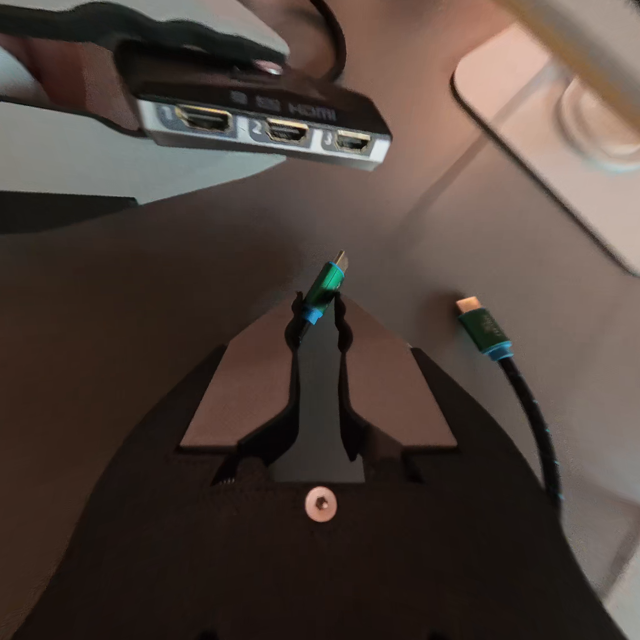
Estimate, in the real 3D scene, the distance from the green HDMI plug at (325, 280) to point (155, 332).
10.2 centimeters

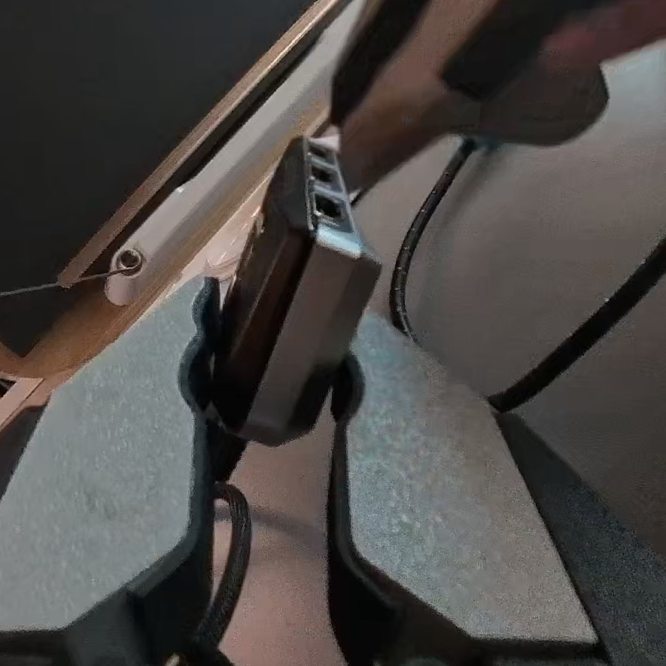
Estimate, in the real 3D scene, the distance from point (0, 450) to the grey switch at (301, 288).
5.0 centimeters

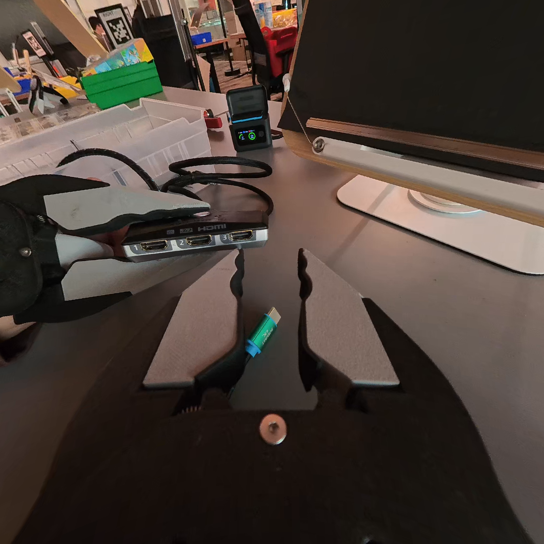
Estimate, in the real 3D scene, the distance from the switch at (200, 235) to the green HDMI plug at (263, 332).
9.0 centimeters

